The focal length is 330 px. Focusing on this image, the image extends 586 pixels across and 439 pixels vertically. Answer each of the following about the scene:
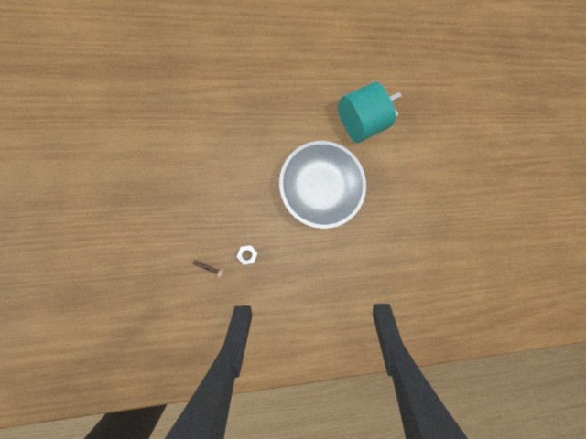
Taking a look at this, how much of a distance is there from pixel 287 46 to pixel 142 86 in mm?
147

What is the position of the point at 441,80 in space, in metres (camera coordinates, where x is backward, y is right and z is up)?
(-0.354, 0.164, 0.153)

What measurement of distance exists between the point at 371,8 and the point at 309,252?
0.270 meters

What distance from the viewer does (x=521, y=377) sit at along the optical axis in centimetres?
116.5

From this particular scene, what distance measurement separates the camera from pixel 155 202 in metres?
0.310

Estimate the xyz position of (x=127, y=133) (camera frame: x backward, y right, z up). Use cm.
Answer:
(-31.2, -15.4, 8.1)

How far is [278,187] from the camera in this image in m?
0.325

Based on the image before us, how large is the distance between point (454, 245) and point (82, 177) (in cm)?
37.1

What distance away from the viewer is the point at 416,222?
0.339 m

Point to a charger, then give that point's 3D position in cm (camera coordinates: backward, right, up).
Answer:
(367, 112), at (-29.6, 6.9, 9.8)

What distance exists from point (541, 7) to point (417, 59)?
0.177m

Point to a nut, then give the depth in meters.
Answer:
(246, 261), 0.308 meters

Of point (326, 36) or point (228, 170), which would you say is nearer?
point (228, 170)

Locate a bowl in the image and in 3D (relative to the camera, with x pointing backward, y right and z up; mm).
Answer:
(322, 184), at (-326, 30, 35)

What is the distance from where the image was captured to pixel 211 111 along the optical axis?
12.68 inches

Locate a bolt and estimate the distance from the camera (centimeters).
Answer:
(209, 268), 30.7 centimeters

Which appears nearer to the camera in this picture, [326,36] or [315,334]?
[315,334]

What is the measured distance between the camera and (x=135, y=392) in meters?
0.297

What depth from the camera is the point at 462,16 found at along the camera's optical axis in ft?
1.188

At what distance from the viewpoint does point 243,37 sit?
331 millimetres
